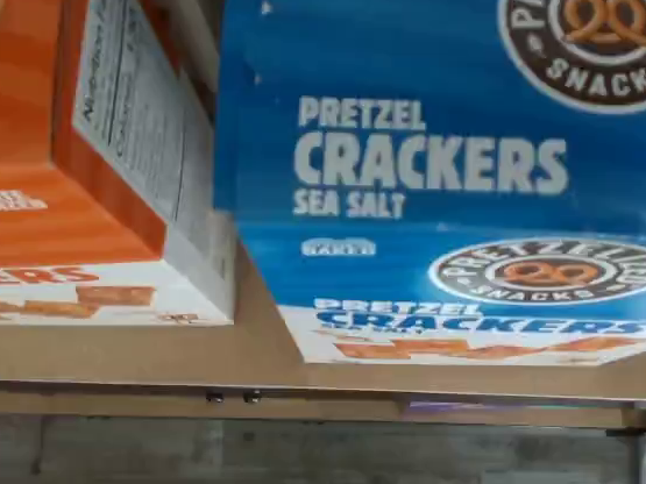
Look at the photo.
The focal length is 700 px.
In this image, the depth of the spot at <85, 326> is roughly 34.6 cm.
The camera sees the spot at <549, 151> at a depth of 14.3 cm.
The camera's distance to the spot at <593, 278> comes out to 17.4 cm.
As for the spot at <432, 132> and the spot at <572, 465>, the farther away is the spot at <572, 465>.
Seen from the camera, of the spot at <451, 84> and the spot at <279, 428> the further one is the spot at <279, 428>.
